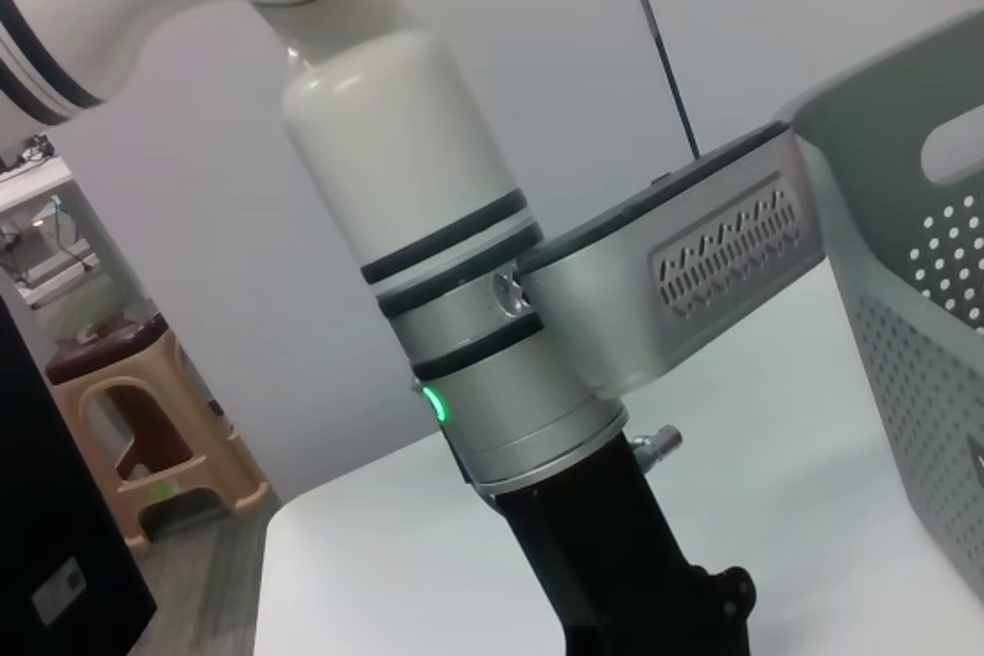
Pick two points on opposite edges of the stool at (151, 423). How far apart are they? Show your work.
Physical span ~ 44.6 cm
Opposite edges: (99, 322), (186, 491)
Span in the image = sqrt((186 - 99)**2 + (491 - 322)**2) = 190 px
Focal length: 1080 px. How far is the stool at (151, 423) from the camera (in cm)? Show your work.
Depth = focal length * physical span / span in the image = 1080 * 44.6 / 190 = 253.5 cm
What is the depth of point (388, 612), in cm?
60.1
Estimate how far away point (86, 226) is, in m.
4.25
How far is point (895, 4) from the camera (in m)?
0.75
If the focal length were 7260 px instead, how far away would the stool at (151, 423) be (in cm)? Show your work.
Depth = focal length * physical span / span in the image = 7260 * 44.6 / 190 = 1704.2 cm
